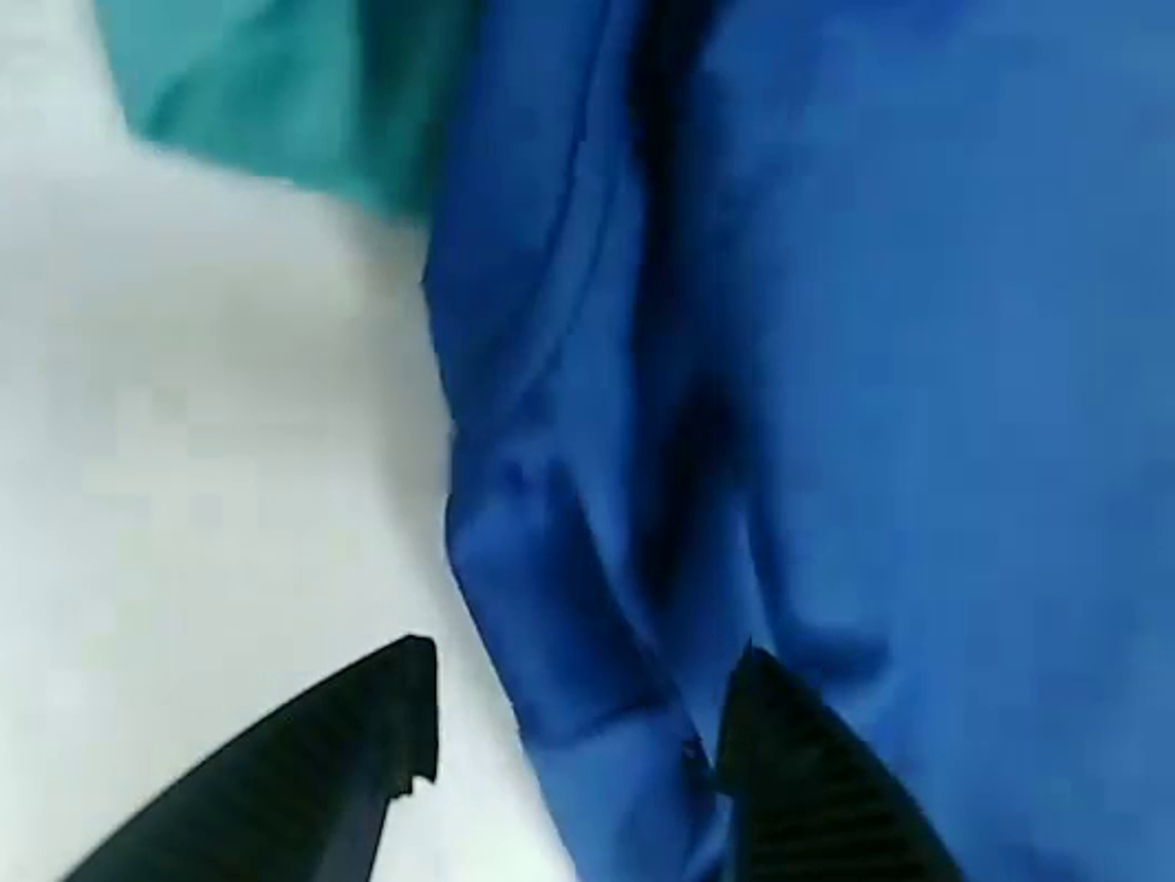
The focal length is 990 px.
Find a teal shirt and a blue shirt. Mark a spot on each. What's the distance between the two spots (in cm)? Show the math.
Teal shirt: at (283, 91), depth ≈ 15.7 cm
Blue shirt: at (865, 334), depth ≈ 17.4 cm
Gap in the image plane ≈ 10.4 cm
Depth gap = 17.4 - 15.7 = 1.7 cm
Distance = √(gap in the image plane² + depth gap²) = √(10.4² + 1.7²) = 10.5 cm
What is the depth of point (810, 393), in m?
0.175
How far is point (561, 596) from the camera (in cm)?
17.9
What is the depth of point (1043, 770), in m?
0.196
